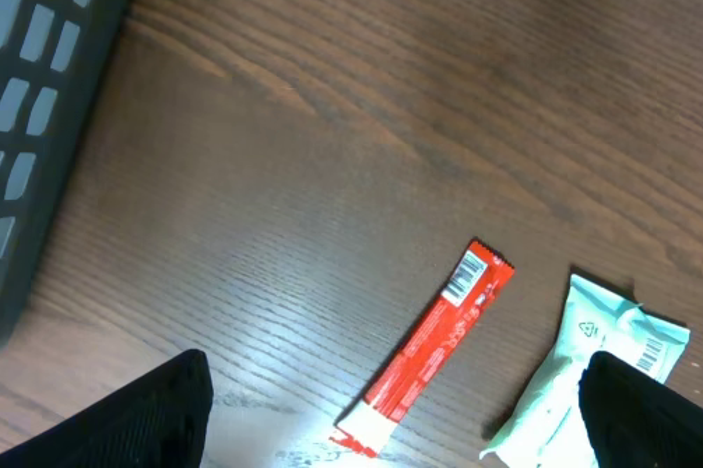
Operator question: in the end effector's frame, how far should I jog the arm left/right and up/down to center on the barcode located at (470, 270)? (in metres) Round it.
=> Move 0.05 m to the right and 0.08 m down.
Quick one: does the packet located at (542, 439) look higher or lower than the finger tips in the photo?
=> The packet located at (542, 439) is lower in the photo.
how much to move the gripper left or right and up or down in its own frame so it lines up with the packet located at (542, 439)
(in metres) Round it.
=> The in-plane displacement from the gripper axis to the packet located at (542, 439) amounts to 0.09 m to the right and 0.17 m down.
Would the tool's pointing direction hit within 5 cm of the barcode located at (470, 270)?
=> no
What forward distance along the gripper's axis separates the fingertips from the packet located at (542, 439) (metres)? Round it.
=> Looks like 0.11 m.
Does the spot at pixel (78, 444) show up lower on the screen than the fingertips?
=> Yes.
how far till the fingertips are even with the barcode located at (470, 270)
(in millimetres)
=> 169 mm or so.
